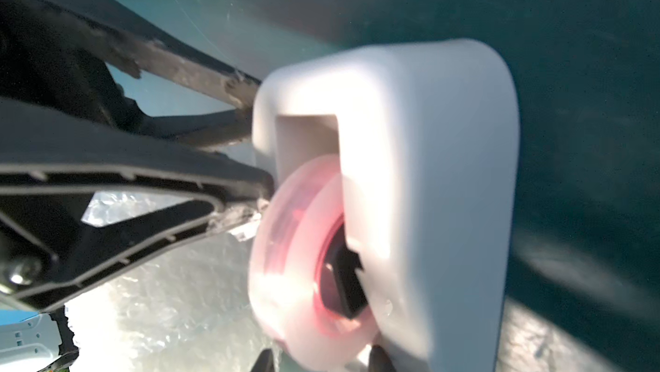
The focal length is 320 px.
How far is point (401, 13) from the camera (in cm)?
10.2
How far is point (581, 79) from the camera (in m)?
0.074
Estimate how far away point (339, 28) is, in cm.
12.0
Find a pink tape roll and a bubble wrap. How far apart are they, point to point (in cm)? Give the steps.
Pink tape roll: pixel (319, 336), depth ~ 7.8 cm
Bubble wrap: pixel (169, 336), depth ~ 13.7 cm
Gap across the image ~ 6.8 cm
Depth gap = 13.7 - 7.8 = 5.9 cm
Total distance = sqrt(gap across the image**2 + depth gap**2) = sqrt(6.8**2 + 5.9**2) = 9.0 cm
